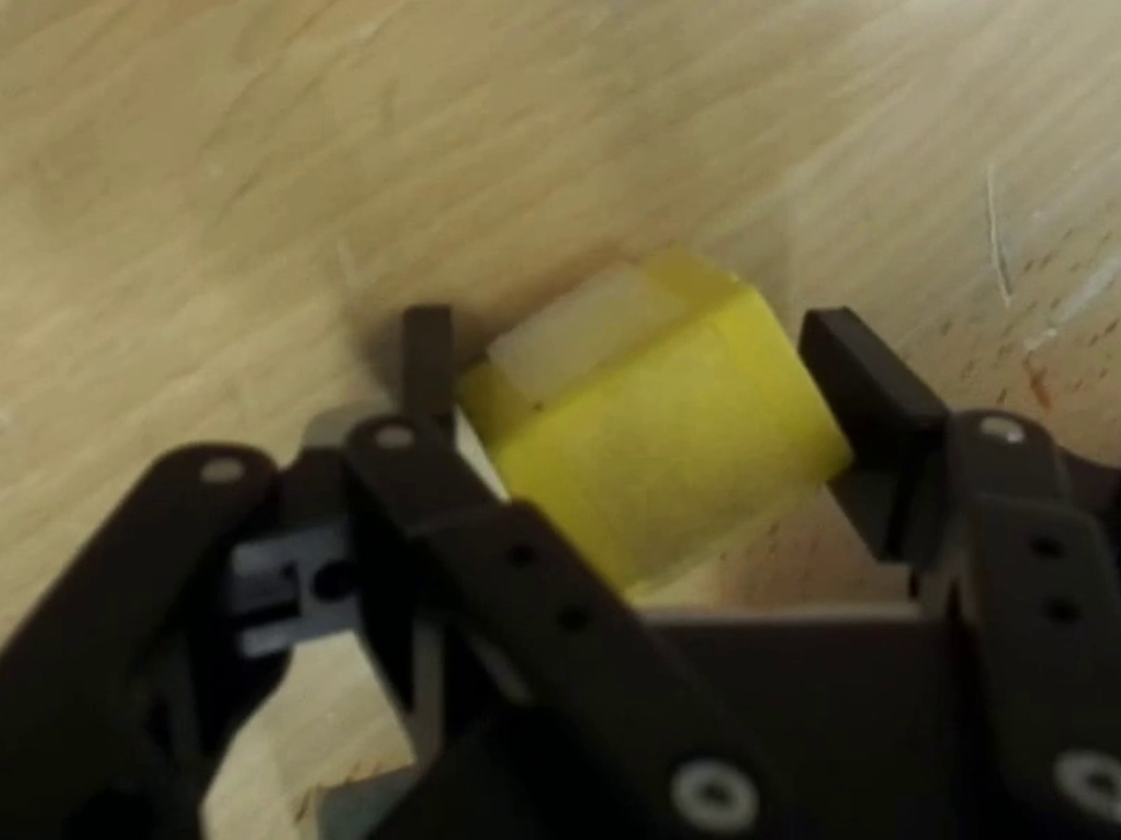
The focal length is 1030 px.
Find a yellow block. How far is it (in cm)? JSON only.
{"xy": [678, 434], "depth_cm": 13.3}
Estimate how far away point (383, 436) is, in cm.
12.0
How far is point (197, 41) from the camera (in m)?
0.135
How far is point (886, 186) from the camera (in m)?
0.166
